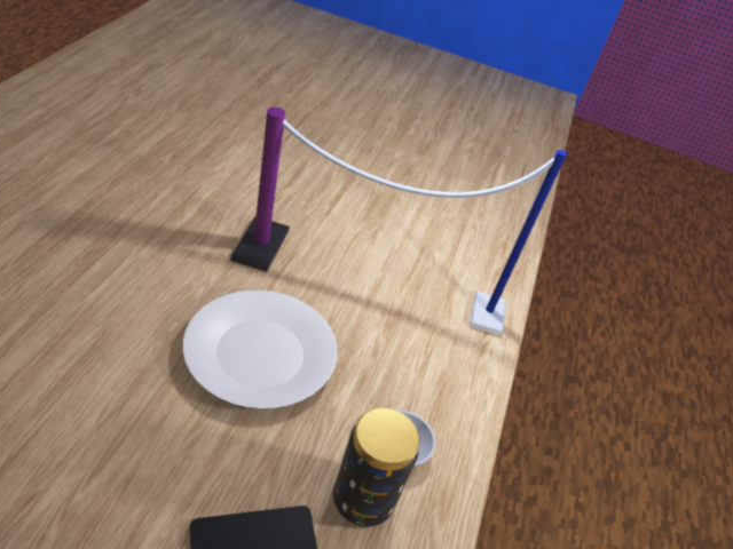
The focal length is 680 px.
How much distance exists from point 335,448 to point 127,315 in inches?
14.61

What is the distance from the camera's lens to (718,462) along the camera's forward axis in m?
2.054

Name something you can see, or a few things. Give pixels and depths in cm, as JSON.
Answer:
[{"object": "plate", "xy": [259, 349], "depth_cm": 100.4}, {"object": "jar", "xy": [376, 467], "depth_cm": 75.0}]

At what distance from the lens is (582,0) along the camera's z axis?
67.47 inches

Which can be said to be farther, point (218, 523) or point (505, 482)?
point (505, 482)

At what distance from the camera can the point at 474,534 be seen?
86.1cm

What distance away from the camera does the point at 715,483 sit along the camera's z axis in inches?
78.57

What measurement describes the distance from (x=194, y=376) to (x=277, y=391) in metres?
0.116

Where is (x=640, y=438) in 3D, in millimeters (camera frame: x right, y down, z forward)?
(829, 497, 2063)

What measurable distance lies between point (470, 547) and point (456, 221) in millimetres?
662

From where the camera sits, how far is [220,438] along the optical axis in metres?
0.889

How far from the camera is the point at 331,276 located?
3.786 feet

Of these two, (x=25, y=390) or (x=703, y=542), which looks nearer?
(x=25, y=390)

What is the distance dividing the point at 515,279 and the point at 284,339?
0.459m

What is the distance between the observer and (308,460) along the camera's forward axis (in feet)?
2.923

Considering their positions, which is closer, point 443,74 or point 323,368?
point 323,368

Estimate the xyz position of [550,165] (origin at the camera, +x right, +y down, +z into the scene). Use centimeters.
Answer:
(25.5, -15.2, 94.6)

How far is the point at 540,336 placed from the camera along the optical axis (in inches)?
90.53
